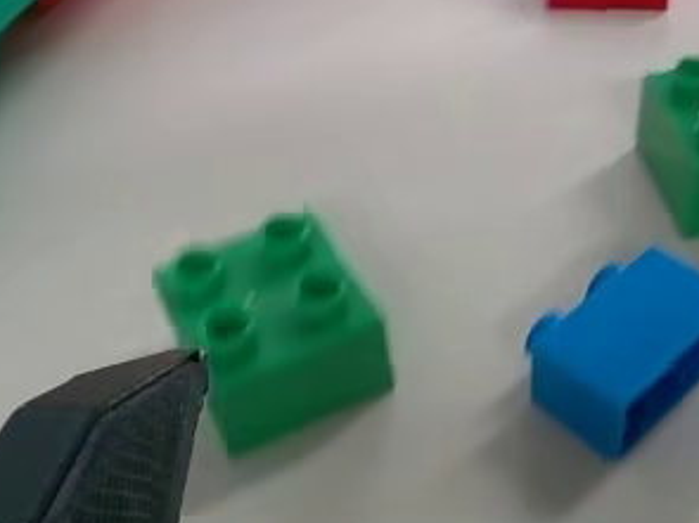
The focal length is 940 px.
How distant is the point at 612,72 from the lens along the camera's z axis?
0.717ft

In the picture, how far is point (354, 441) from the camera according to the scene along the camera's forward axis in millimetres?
156

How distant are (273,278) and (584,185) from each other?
0.229 feet

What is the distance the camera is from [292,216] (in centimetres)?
17.2

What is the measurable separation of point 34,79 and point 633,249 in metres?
0.160

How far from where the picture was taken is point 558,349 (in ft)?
0.485

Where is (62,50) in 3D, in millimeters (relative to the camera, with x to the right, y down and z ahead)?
(-75, -55, 260)

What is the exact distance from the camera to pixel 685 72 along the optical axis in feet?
0.613

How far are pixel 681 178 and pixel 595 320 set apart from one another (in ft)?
0.140

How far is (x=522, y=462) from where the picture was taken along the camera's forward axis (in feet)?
0.480

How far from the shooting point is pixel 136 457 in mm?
82

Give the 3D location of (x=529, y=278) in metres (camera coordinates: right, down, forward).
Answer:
(0.034, 0.003, 0.176)

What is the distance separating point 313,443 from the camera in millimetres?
157

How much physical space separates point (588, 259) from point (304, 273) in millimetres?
56

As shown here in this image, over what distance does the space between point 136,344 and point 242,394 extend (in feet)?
0.116

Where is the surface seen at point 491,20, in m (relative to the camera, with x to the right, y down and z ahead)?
(0.037, -0.062, 0.241)

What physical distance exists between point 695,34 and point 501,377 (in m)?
0.115

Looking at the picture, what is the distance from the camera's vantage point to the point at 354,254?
187 mm
